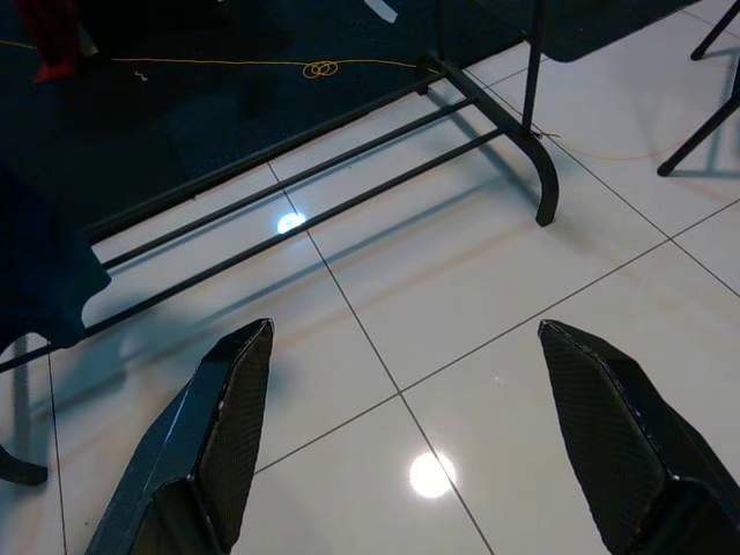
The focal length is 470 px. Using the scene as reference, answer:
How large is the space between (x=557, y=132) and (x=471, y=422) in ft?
2.227

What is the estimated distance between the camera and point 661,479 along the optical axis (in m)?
0.068

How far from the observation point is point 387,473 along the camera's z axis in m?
0.700

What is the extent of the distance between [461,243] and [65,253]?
677mm

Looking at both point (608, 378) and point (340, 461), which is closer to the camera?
point (608, 378)

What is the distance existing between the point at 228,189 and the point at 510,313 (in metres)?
0.693

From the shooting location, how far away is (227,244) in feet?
3.293

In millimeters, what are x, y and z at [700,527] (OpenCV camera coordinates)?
(48, 38, 69)

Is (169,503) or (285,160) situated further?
(285,160)

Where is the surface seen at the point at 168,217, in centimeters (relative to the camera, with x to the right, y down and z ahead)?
(-46.3, -11.8, 107.8)

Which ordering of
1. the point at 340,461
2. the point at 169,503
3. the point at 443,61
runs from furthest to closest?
the point at 443,61 → the point at 340,461 → the point at 169,503

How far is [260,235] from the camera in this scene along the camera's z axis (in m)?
1.003

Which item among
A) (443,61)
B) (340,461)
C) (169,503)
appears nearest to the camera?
(169,503)

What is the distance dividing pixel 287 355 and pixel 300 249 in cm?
23.5

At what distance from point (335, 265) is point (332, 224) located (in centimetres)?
10.6

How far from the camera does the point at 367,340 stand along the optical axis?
0.829 m

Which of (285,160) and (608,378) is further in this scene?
(285,160)

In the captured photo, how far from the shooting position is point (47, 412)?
851 millimetres

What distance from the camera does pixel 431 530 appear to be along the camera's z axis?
2.128 feet

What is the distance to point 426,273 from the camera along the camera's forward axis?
2.904ft

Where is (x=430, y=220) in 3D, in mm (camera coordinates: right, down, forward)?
(123, -99, 954)

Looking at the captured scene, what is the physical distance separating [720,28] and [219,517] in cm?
135.6

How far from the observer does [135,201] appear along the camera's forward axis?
3.613ft
